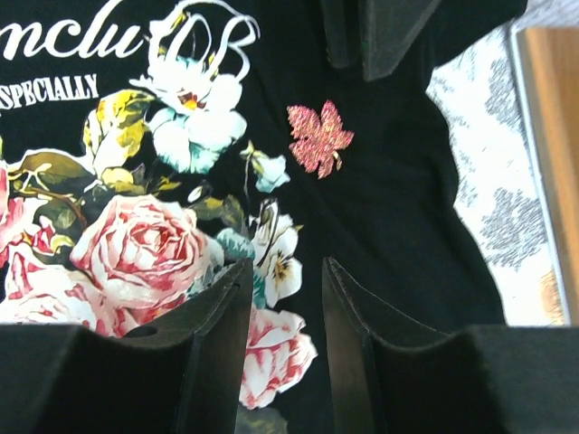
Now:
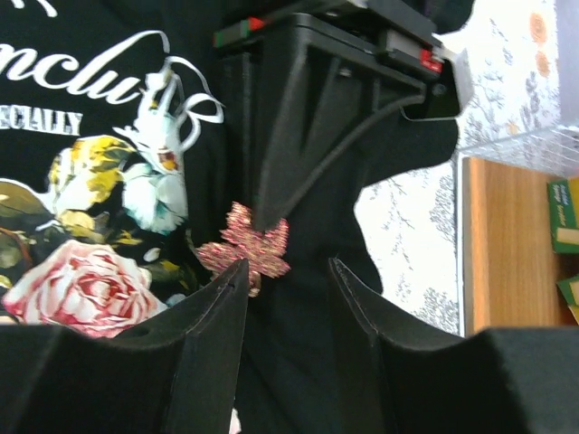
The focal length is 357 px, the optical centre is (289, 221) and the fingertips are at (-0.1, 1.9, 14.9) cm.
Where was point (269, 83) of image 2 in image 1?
out of view
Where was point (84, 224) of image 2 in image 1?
[124, 179]
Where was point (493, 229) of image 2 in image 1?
[570, 106]
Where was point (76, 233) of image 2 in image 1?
[119, 189]
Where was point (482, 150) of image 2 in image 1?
[541, 16]
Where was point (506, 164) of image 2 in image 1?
[576, 27]
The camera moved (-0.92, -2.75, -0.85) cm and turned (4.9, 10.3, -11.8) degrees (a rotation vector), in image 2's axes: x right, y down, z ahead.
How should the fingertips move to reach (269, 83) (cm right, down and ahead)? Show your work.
In image 1: out of view, so can't triangulate
Depth by eye ≈ 14.0 cm
Right of the camera = (x - centre x) × depth / focal length = (269 - 289) × 14.0 / 357 = -0.8 cm
Down from the camera = (y - centre y) × depth / focal length = (83 - 221) × 14.0 / 357 = -5.4 cm
Offset = (right, down, depth) - fingertips = (-0.8, -5.4, 14.0) - (-0.1, 1.9, 14.9) = (-0.7, -7.3, -0.9) cm
Between the fingers? no
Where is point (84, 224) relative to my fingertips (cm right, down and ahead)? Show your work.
In image 1: (124, 179)
Lens distortion: small
Corrected for the turn = (124, 179) rotated by (-4.9, -10.3, 11.8) degrees = (52, 164)
Disparity in y = 164 - 224 = -60 px
Pixels from centre = 164 - 221 = -57 px
Depth = (focal length × move down - pixels from centre × move ahead) / disparity = (357 × (-2.75) - (-57) × (-0.85)) / (-60) = (-981.75 - 48.45) / (-60) = -1030.2 / (-60) = 17.2 cm
Right of the camera = (x - centre x) × depth / focal length = (84 - 289) × 17.2 / 357 = -9.9 cm
Down from the camera = (y - centre y) × depth / focal length = (224 - 221) × 17.2 / 357 = 0.1 cm
Offset = (right, down, depth) - fingertips = (-9.9, 0.1, 17.2) - (-0.1, 1.9, 14.9) = (-9.8, -1.8, 2.3) cm
Between the fingers? no
